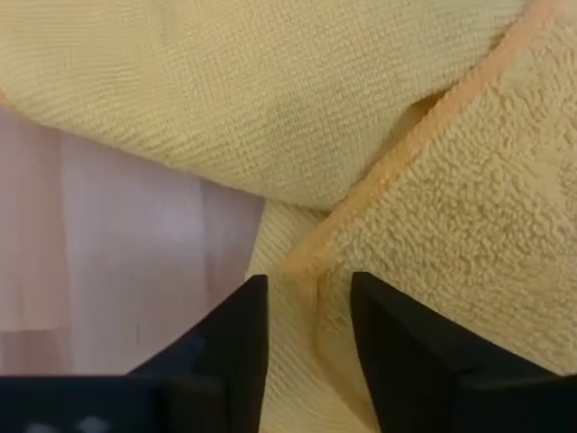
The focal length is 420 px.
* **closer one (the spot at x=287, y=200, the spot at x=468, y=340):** the spot at x=468, y=340
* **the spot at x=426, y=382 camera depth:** 66 mm
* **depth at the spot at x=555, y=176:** 115 mm
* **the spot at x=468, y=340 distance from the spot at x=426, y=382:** 10 mm
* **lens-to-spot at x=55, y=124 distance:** 110 mm
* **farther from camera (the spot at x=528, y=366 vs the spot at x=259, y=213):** the spot at x=259, y=213
